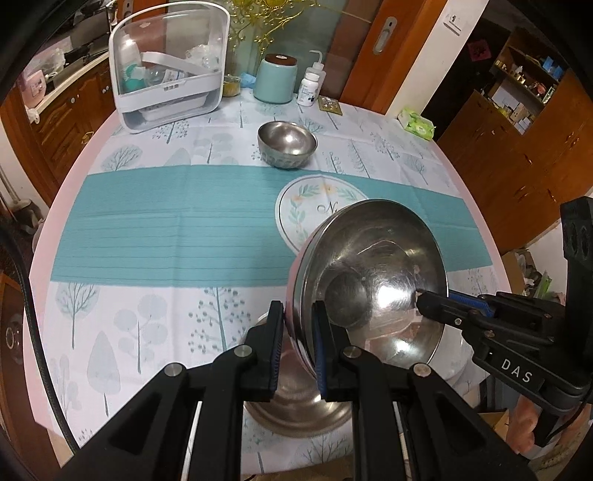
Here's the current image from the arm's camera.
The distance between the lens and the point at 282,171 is 40.9 cm.
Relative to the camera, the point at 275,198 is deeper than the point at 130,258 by 10.9 cm.
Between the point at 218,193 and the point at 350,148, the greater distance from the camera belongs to the point at 350,148.
